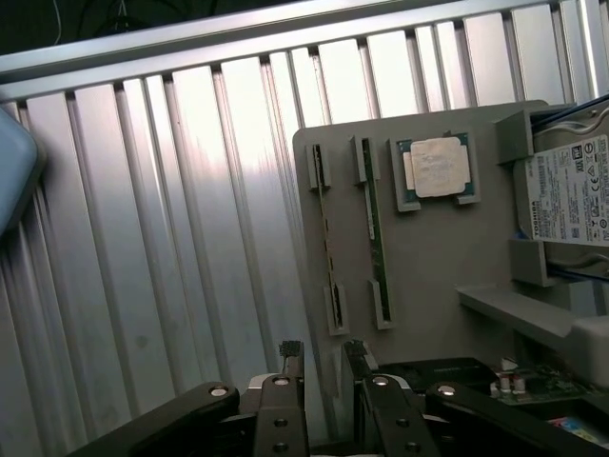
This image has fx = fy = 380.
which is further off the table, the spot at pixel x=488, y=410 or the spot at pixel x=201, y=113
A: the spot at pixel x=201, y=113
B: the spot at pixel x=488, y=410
B
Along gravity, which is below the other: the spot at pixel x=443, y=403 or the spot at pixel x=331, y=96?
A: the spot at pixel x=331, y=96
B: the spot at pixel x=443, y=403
A
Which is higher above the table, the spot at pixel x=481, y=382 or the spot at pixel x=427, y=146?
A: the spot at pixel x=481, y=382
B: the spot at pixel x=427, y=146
A
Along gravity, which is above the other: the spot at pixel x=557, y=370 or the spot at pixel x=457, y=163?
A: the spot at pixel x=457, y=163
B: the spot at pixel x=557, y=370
B
